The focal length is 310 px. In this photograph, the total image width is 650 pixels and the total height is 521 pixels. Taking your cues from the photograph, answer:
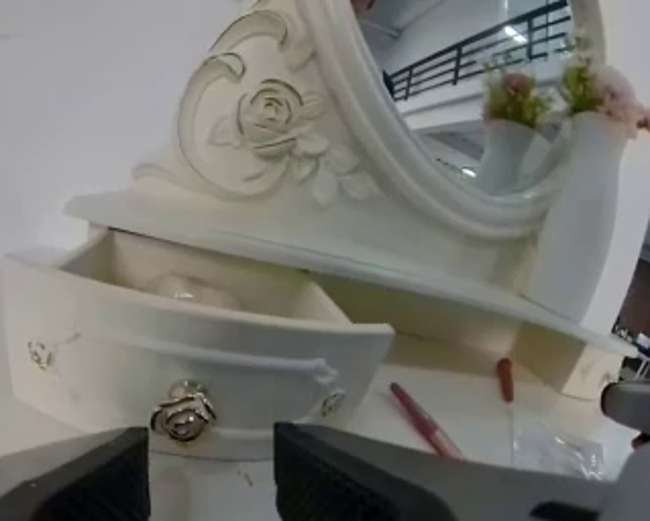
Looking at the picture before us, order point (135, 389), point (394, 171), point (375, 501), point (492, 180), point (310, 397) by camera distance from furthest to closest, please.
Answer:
1. point (492, 180)
2. point (394, 171)
3. point (310, 397)
4. point (135, 389)
5. point (375, 501)

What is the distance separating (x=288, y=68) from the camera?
0.276 meters

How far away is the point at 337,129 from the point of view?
30.6cm

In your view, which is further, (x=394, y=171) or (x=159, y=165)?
(x=394, y=171)

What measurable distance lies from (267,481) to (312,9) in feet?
1.198

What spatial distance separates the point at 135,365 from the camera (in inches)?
3.76

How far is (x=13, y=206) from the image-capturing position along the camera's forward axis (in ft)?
0.713

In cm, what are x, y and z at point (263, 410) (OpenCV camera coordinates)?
(-2.4, 6.7, 12.6)

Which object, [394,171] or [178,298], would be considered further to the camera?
[394,171]

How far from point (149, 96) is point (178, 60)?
4.5cm

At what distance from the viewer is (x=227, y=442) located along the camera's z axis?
116mm

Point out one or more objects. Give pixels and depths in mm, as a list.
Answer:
- small drawer (178, 346): 104 mm

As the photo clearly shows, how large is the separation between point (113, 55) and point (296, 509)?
36.7 centimetres

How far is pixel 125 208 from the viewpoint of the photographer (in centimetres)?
16.9

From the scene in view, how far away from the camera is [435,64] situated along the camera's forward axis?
4.594 m

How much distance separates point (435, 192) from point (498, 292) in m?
0.126

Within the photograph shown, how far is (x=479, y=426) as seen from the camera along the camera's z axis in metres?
0.231

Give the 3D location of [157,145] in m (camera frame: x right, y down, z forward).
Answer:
(-0.151, -0.115, 0.254)
